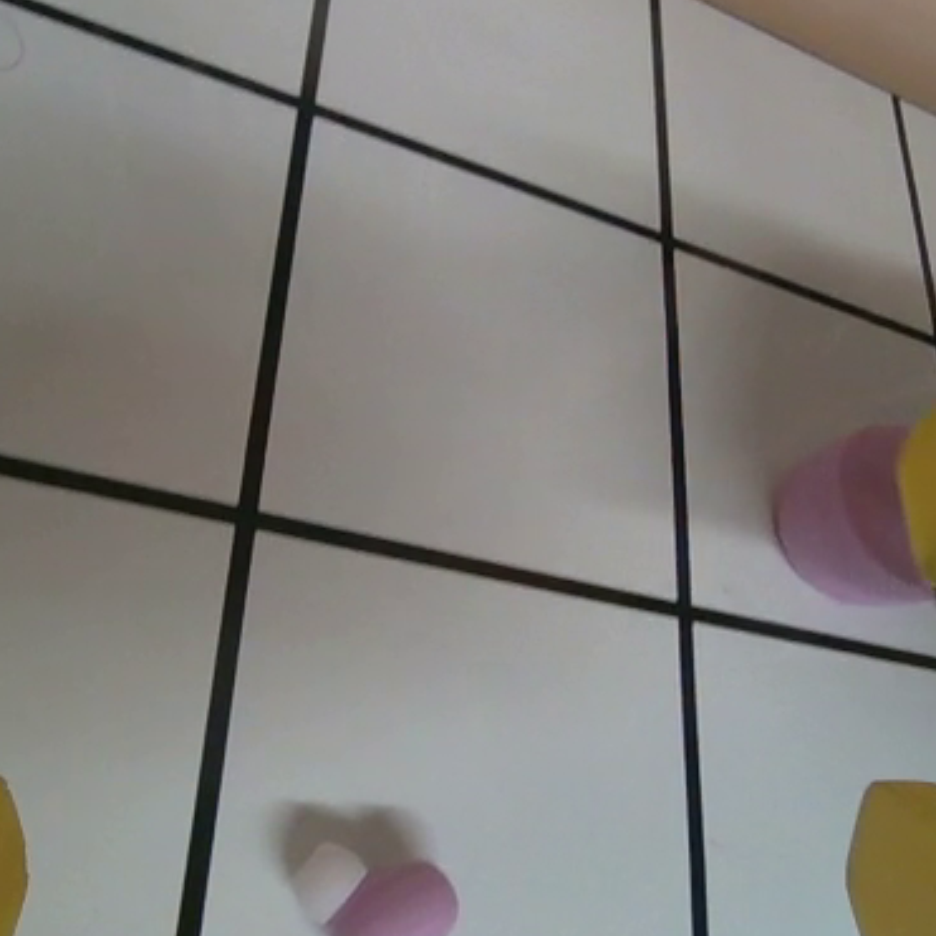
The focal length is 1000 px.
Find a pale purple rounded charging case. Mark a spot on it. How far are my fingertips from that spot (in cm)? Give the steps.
Where the fingertips would meet: pixel (436, 828), depth ≈ 9.4 cm
Pale purple rounded charging case: pixel (838, 503), depth ≈ 22.5 cm
Forward = object depth - fingertip depth = 22.5 - 9.4 = 13.1 cm
Right of the fingertips ≈ 9.3 cm
Down from the fingertips ≈ -2.5 cm
Total distance = sqrt(forward^2 + right^2 + down^2) = sqrt(13.1^2 + 9.3^2 + (-2.5)^2) = 16.3 cm
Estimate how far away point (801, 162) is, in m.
0.299
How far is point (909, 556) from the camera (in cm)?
21.5
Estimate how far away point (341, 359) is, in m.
0.205
